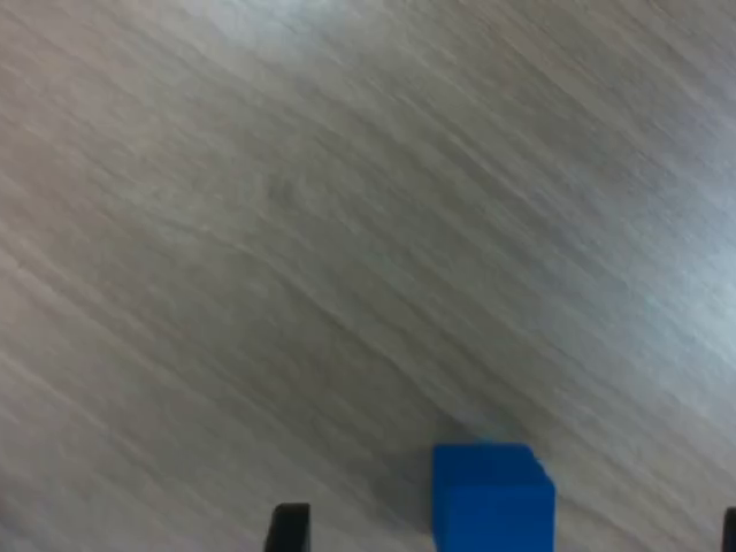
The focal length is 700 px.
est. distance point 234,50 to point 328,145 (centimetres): 3.3
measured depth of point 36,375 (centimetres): 18.3
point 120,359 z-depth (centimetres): 18.4
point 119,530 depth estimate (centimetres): 18.9
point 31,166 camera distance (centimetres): 17.7
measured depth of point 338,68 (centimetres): 17.7
